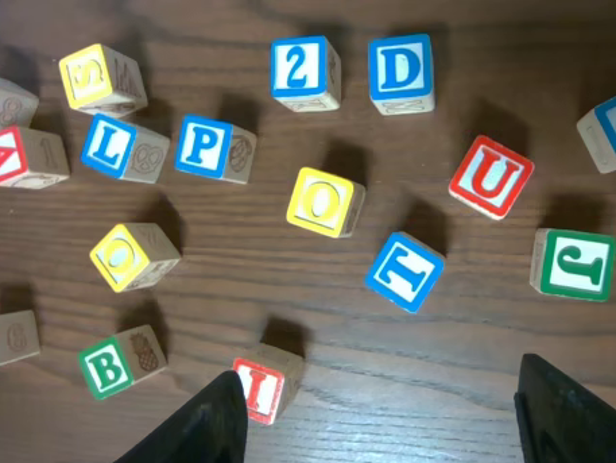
Q: Scanning sideways across the image, starting from which edge, right or left, would the block at (495,170) turn up sooner?
A: right
Q: To slide the block at (495,170) toward the yellow cube at (326,201), which way do I push it, right or left, from the camera's view?
A: left
Q: Say someone nudges the blue-framed cube at (407,267) straight away from the middle of the picture. Would it slide right or left?
A: right
